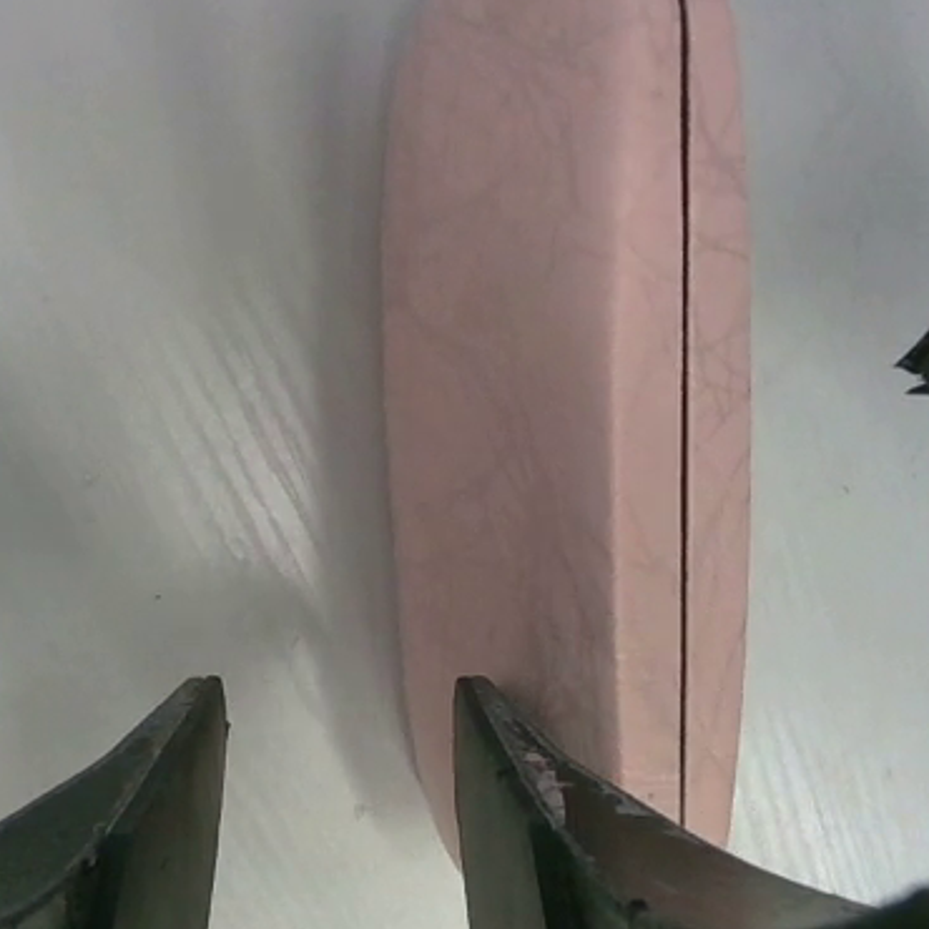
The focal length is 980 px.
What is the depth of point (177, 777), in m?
0.10
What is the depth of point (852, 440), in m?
0.22
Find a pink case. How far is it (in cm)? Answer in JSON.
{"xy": [566, 194], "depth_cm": 12.5}
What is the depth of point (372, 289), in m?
0.17
